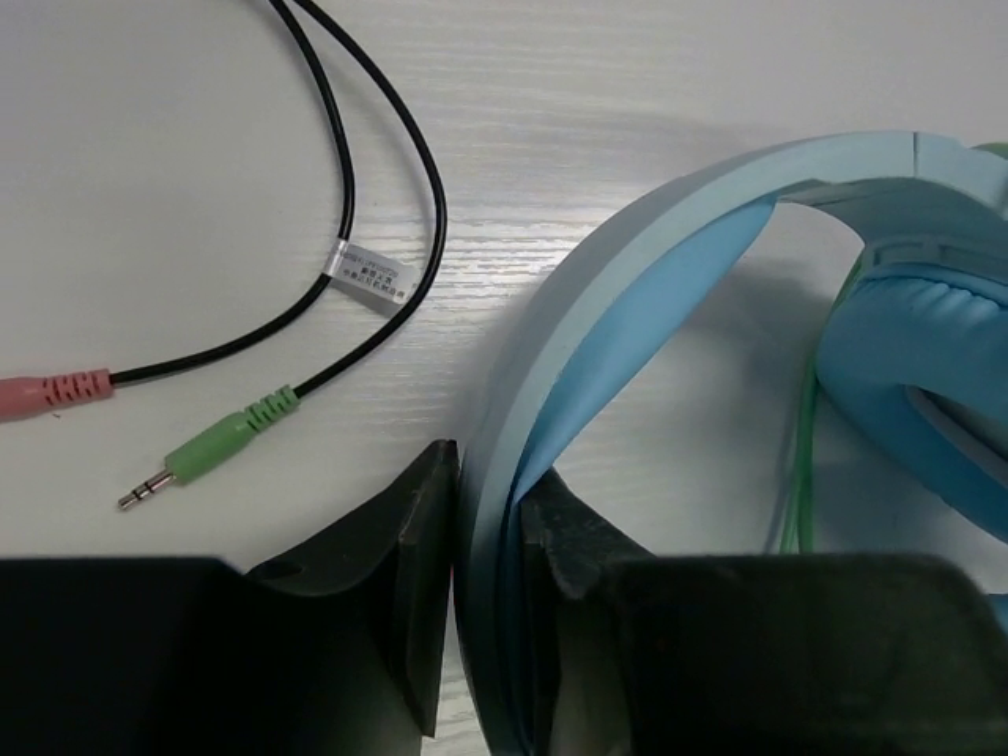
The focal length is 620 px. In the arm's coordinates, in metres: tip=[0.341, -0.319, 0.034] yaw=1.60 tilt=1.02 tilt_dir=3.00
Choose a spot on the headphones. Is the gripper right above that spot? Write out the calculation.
Headphones: at (911, 358)
Spot straight below the gripper: (484, 453)
Gap right in the picture ~ 0.101 m
Gap up in the picture ~ 0.022 m
Picture right, in the arm's axes = (cos(yaw), sin(yaw)) = (cos(1.60), sin(1.60)) = (-0.029, 1.000)
Picture up, in the arm's axes = (-sin(yaw), cos(yaw)) = (-1.000, -0.029)
Move = gap right * picture right + gap up * picture up = 0.101 * (-0.029, 1.000) + 0.022 * (-1.000, -0.029) = (-0.025, 0.100) m
New position = tip + move = (0.341, -0.319) + (-0.025, 0.100) = (0.316, -0.219) m
Length of the move = sqrt((-0.025)**2 + 0.100**2) = 0.103 m
Lined up (within 0.02 m)? 0.103 >= 0.02, so no
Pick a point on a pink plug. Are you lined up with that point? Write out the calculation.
Pink plug: at (25, 397)
Spot straight below the gripper: (484, 453)
Gap right in the picture ~ -0.104 m
Gap up in the picture ~ 0.013 m
Picture right, in the arm's axes = (cos(yaw), sin(yaw)) = (cos(1.60), sin(1.60)) = (-0.029, 1.000)
Picture up, in the arm's axes = (-sin(yaw), cos(yaw)) = (-1.000, -0.029)
Move = gap right * picture right + gap up * picture up = -0.104 * (-0.029, 1.000) + 0.013 * (-1.000, -0.029) = (-0.010, -0.104) m
New position = tip + move = (0.341, -0.319) + (-0.010, -0.104) = (0.331, -0.423) m
Length of the move = sqrt((-0.010)**2 + (-0.104)**2) = 0.104 m
Lined up (within 0.02 m)? 0.104 >= 0.02, so no
